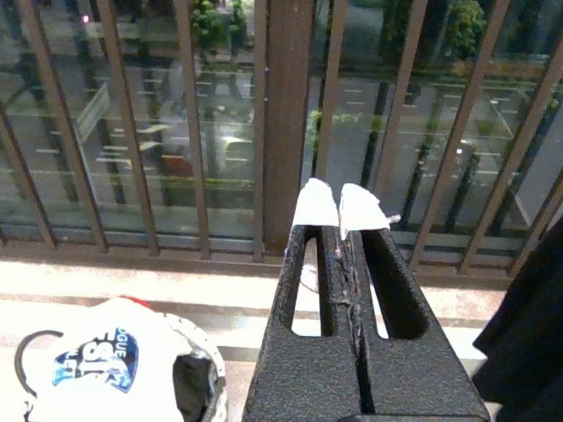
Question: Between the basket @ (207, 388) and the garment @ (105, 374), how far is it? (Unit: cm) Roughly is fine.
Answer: 18 centimeters.

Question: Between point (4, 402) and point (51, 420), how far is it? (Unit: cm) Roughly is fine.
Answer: 56 centimeters.

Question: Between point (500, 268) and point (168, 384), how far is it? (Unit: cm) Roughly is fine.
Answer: 93 centimeters.

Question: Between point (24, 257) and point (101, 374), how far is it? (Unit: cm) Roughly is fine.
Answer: 62 centimeters.

